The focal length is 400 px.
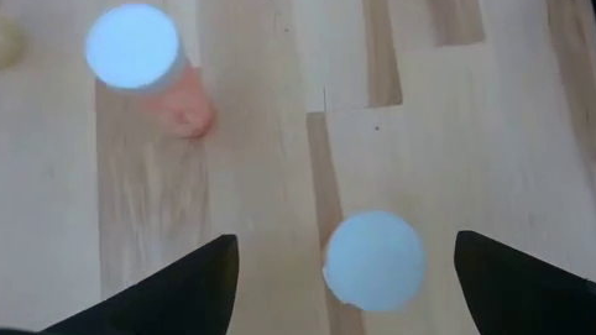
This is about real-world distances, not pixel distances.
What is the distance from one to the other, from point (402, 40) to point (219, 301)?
146 mm

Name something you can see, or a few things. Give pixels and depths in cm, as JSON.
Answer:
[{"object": "white-capped orange bottle", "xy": [375, 261], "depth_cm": 10.4}]

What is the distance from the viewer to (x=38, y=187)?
17.0cm

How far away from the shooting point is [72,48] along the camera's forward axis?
0.182 meters

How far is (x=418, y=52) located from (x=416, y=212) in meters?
0.073

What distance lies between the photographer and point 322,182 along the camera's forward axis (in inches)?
6.78

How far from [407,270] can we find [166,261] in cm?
10.4

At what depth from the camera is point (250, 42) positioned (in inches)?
7.24

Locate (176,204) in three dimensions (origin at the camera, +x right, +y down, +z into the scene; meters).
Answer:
(-0.051, 0.016, 0.169)

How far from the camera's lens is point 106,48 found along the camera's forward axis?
116mm

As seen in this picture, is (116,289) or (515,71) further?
(515,71)

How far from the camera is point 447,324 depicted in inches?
6.36

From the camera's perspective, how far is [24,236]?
166 millimetres

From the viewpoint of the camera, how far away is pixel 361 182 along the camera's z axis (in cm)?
17.2

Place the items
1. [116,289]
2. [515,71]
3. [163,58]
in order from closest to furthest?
[163,58] → [116,289] → [515,71]

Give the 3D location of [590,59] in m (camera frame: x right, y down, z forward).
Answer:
(0.137, -0.051, 0.185)

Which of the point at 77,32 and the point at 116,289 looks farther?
the point at 77,32

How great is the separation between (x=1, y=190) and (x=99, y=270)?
5.4 centimetres
